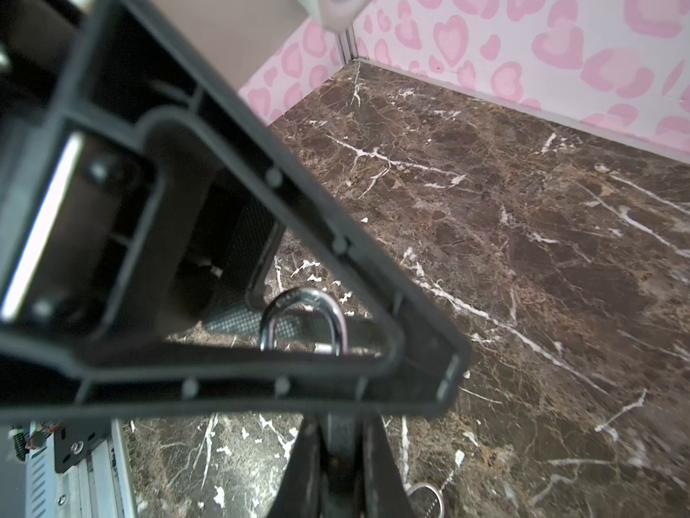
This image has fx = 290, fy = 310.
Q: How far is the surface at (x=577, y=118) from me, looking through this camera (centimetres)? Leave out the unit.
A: 41.9
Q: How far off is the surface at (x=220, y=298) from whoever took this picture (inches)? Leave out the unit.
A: 4.2
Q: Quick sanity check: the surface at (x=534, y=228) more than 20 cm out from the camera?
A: yes
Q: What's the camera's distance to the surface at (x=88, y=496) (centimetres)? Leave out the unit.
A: 33.1
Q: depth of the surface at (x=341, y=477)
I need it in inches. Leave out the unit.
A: 2.6
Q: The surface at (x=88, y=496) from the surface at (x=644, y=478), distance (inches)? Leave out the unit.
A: 21.7
